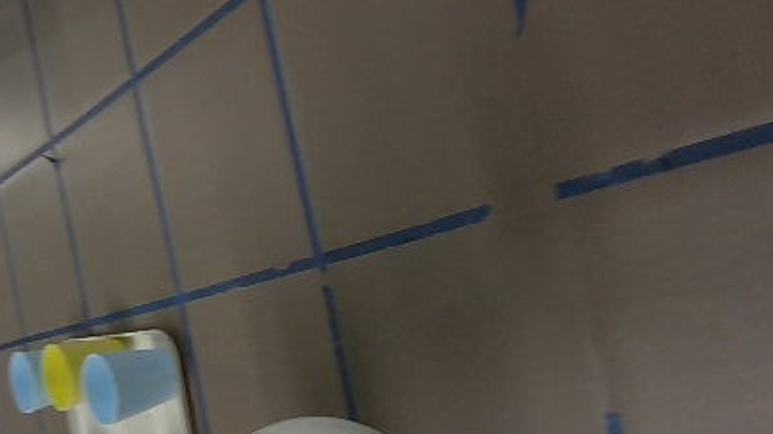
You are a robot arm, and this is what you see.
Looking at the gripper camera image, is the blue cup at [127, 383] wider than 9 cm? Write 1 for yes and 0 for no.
0
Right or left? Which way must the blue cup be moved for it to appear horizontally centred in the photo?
right
